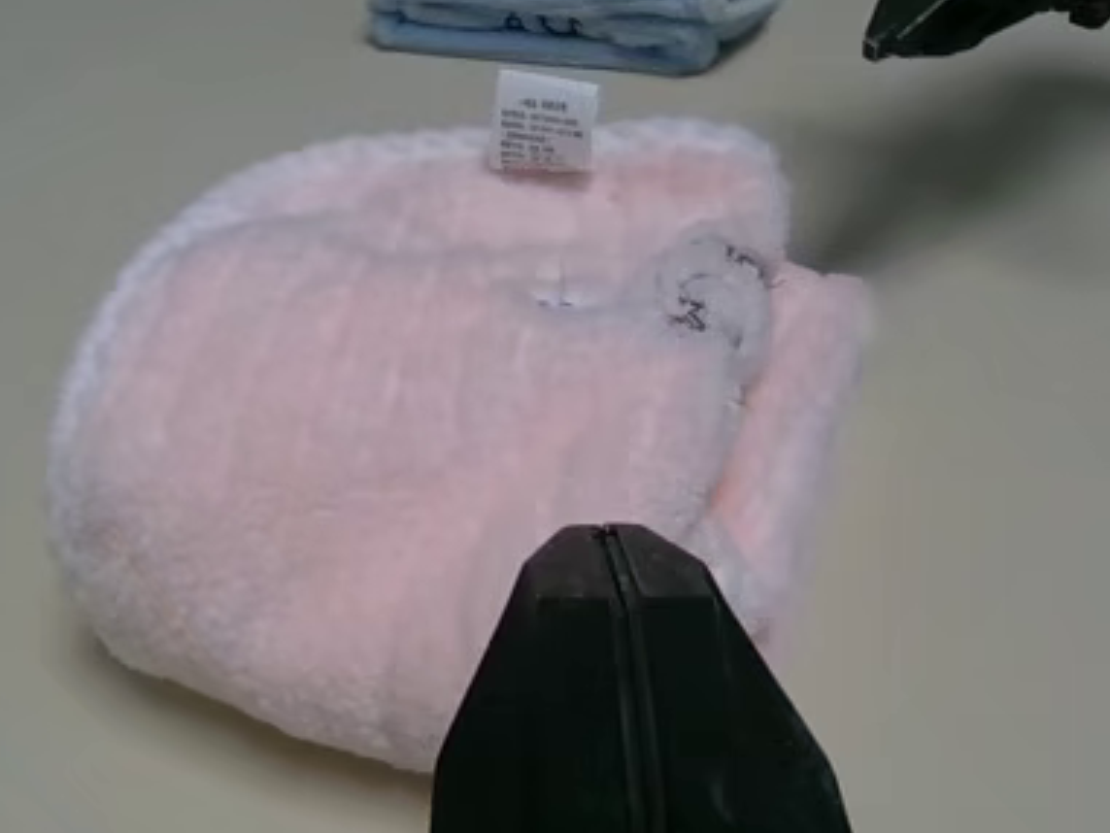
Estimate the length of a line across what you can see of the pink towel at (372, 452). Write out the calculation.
True size ≈ 16.3 cm
Edges: (51, 469), (831, 429)
Size in the image = √((831 - 51)² + (469 - 429)²) = 781 px
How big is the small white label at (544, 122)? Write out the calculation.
True size ≈ 2.3 cm
Edges: (497, 119), (593, 127)
Size in the image = √((593 - 497)² + (127 - 119)²) = 96 px
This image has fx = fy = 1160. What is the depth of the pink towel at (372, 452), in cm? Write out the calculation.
Depth = focal length × true size / size in the image = 1160 × 16.3 / 781 = 24.2 cm
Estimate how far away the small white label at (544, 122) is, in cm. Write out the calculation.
Depth = focal length × true size / size in the image = 1160 × 2.3 / 96 = 27.8 cm
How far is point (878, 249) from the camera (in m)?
0.35
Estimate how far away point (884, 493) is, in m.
0.27
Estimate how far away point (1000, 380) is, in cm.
29.3
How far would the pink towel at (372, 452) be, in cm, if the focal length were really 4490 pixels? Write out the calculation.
Depth = focal length × true size / size in the image = 4490 × 16.3 / 781 = 93.7 cm
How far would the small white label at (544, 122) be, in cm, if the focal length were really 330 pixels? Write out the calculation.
Depth = focal length × true size / size in the image = 330 × 2.3 / 96 = 7.9 cm
